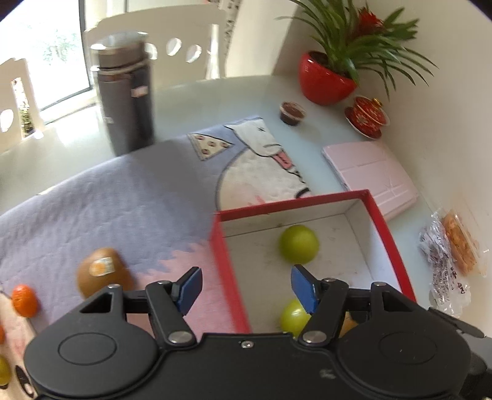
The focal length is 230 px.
Is the green fruit at <299, 243> over 8 centimetres wide?
Options: No | Yes
No
Toward the crinkled plastic bag at <436, 247>: must the kiwi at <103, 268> shift left or right in the frame?
Options: right | left
right
Versus the green fruit at <299, 243>, is the kiwi further right or further left in the image?
Options: left | right
left
